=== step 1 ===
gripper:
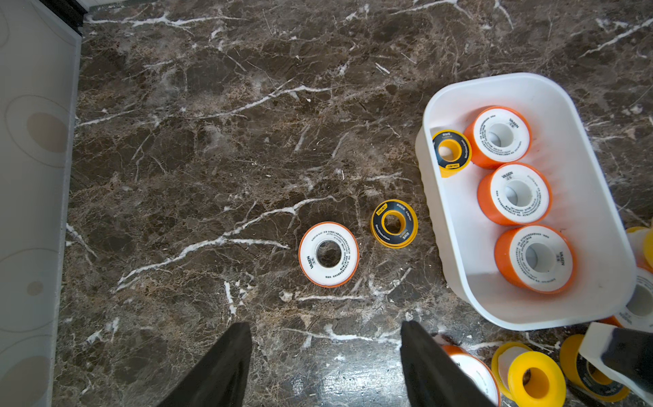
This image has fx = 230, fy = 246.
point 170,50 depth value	36.5 cm
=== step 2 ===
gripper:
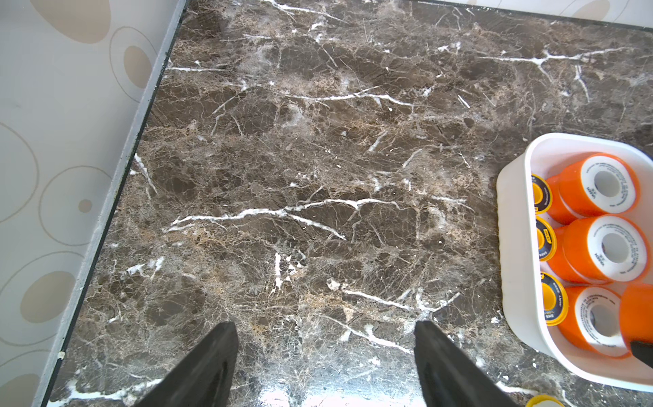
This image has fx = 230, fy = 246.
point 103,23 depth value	31.6 cm
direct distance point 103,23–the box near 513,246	60.3 cm
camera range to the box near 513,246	27.3 cm
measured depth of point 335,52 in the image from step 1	35.1 cm
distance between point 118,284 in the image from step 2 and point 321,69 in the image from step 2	39.7 cm
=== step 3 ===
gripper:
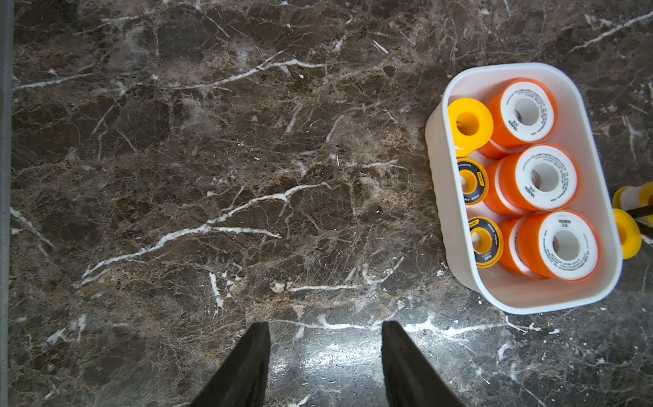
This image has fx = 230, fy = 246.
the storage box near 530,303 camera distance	23.1 cm
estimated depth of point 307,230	28.4 cm
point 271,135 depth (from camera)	29.6 cm
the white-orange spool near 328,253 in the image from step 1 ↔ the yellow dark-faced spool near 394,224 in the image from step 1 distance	9.2 cm
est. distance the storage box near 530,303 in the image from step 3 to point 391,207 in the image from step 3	16.4 cm
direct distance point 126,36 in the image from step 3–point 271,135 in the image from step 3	23.0 cm
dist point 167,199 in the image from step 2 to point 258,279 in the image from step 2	16.3 cm
